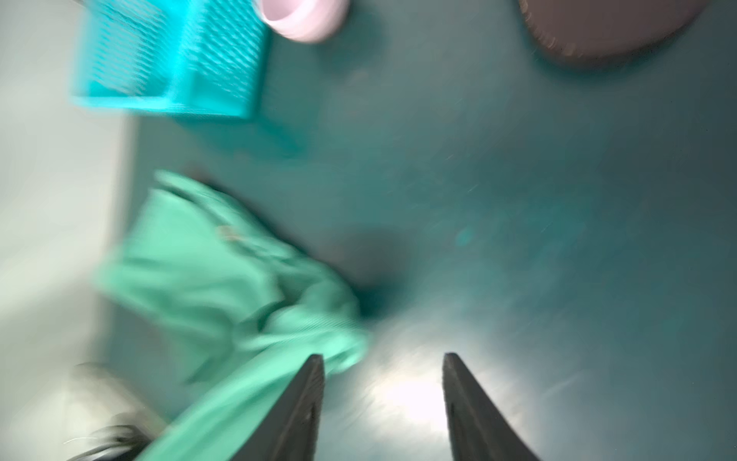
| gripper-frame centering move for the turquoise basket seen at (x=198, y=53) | Left 20.8 centimeters / up 12.3 centimeters. |
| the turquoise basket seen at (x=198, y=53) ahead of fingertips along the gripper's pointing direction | 29.3 centimeters. |
